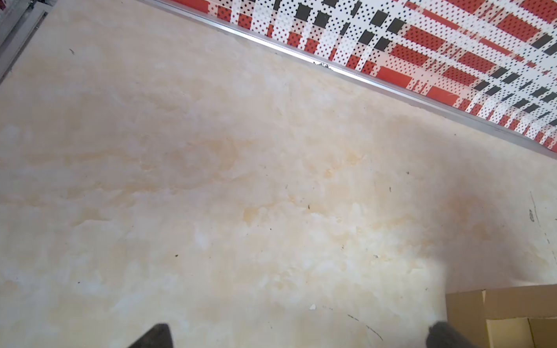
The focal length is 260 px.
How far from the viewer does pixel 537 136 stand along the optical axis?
55.2cm

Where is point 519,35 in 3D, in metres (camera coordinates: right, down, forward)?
(0.376, -0.201, 0.391)

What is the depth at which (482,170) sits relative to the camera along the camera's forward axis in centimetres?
43.3

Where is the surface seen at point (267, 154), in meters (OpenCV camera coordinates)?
(-0.011, -0.021, 0.327)

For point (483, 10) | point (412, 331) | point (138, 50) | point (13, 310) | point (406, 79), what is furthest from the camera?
point (406, 79)

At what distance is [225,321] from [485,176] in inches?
18.34

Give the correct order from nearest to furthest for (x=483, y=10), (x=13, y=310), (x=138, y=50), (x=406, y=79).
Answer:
1. (x=13, y=310)
2. (x=138, y=50)
3. (x=483, y=10)
4. (x=406, y=79)

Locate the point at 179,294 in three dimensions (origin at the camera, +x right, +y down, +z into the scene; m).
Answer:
(-0.088, 0.102, 0.241)

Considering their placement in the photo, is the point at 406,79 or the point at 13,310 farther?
the point at 406,79

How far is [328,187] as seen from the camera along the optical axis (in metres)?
0.332

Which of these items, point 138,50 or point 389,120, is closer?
point 138,50

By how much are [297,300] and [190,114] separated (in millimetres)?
227

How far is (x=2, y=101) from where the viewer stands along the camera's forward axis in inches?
10.69

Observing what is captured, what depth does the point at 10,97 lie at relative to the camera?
27.4 centimetres

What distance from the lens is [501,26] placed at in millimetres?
385

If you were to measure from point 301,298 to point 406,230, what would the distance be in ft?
0.560

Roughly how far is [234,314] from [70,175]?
7.55 inches

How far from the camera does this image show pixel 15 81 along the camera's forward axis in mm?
282

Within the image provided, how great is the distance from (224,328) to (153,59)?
0.961ft

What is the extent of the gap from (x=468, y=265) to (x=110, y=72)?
0.502 meters

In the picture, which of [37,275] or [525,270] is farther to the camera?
[525,270]

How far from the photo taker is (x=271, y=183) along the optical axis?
312 millimetres

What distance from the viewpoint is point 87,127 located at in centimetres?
28.2
